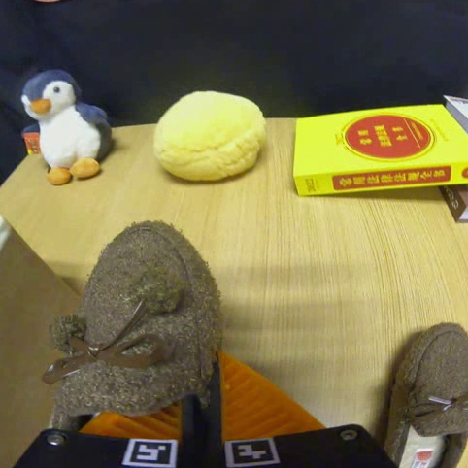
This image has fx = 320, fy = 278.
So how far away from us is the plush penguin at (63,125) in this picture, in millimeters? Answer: 501 mm or so.
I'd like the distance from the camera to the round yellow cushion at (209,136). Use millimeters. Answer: I'd estimate 420 mm.
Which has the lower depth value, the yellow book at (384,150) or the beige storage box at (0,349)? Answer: The beige storage box, by the look of it.
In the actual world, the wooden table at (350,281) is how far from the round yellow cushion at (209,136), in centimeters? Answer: Straight line: 27.9 cm.
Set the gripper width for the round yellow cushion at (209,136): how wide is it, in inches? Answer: Around 6.5 in, I'd say.
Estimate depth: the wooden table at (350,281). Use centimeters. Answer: About 32.6 cm.
